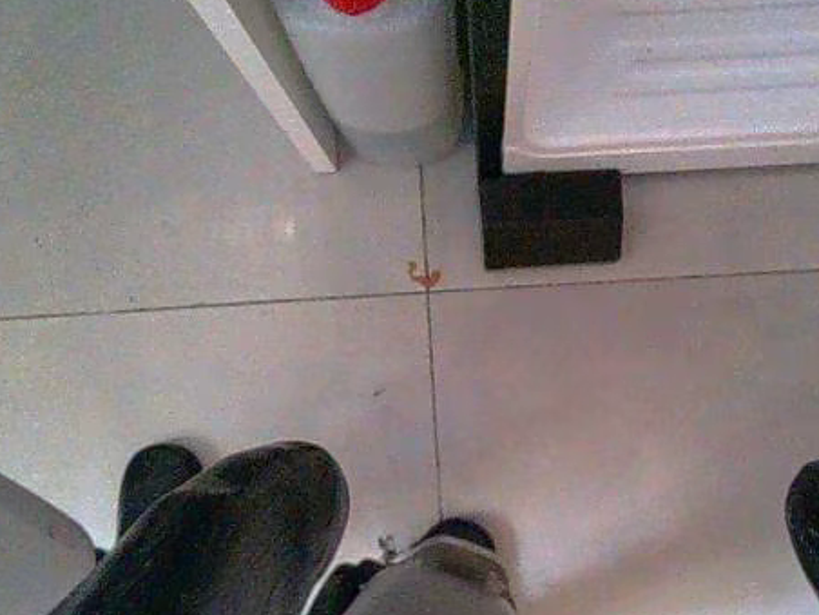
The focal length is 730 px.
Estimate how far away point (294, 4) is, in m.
0.404
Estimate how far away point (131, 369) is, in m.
0.613
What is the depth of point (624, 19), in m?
0.520
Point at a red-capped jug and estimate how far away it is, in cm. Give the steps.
Location: (366, 55)
Edge pixels: (303, 68), (461, 68)
Apparent size = 461 − 303 = 158 px
Physical size ≈ 10.0 cm
Depth = focal length × physical size ÷ apparent size = 730 × 10.0 ÷ 158 = 46.2 cm
